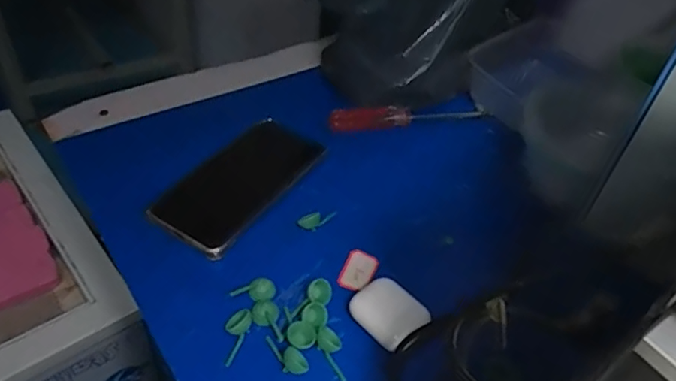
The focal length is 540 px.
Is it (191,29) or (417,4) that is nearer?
(417,4)

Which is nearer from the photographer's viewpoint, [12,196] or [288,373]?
[288,373]

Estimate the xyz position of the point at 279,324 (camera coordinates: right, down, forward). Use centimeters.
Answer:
(-4.1, 9.4, 38.4)

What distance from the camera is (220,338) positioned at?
14.68 inches

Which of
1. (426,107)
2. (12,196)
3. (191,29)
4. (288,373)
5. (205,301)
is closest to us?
(288,373)

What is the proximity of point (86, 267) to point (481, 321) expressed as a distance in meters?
0.432

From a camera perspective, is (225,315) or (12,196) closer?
(225,315)

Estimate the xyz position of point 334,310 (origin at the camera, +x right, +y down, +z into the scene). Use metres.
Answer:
(-0.002, 0.089, 0.400)

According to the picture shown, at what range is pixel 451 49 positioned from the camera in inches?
21.71

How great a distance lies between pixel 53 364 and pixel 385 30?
0.448 m

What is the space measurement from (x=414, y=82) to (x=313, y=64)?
148 millimetres

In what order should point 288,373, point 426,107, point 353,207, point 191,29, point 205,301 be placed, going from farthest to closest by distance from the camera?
point 191,29, point 426,107, point 353,207, point 205,301, point 288,373

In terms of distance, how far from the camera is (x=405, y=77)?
0.545 m

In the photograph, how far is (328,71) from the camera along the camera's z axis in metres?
0.603

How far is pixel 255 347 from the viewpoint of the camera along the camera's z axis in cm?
36.9

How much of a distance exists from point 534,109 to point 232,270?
0.978 ft

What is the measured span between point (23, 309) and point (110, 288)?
11.9cm

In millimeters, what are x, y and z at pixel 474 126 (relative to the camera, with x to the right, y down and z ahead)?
(145, -68, 578)

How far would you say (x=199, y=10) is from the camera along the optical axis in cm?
156.3

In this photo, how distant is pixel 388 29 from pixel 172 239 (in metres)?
0.272

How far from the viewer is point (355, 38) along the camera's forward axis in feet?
1.758

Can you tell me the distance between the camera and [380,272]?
0.427m

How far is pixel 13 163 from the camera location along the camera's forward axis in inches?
28.70
